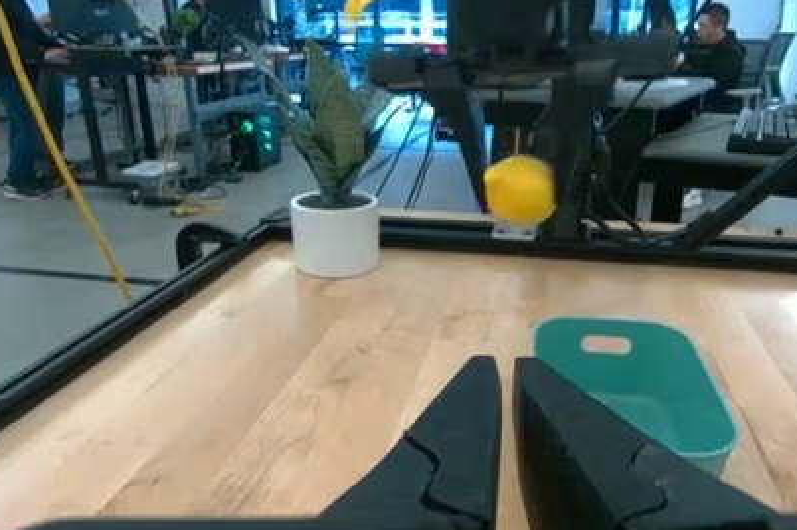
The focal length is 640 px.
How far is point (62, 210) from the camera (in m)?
3.891
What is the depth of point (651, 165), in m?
1.084
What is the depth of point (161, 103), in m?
4.368
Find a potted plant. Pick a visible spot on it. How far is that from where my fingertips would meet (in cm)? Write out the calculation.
Where the fingertips would meet: at (511, 390), depth ~ 11.0 cm
Potted plant: at (335, 133), depth ~ 63.8 cm
Forward = object depth - fingertip depth = 63.8 - 11.0 = 52.8 cm
Right of the fingertips ~ -12.7 cm
Down from the fingertips ~ -16.4 cm
Straight-line distance = sqrt(forward**2 + right**2 + down**2) = sqrt(52.8**2 + (-12.7)**2 + (-16.4)**2) = 56.7 cm
